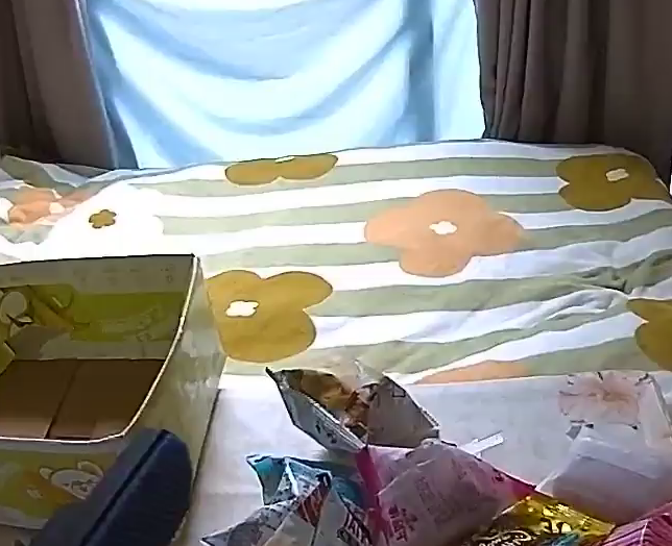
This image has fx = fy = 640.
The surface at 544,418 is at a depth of 54cm.
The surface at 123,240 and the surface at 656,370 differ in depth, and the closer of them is the surface at 656,370.
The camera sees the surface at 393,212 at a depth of 127cm.
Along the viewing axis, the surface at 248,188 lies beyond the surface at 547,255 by 34cm.
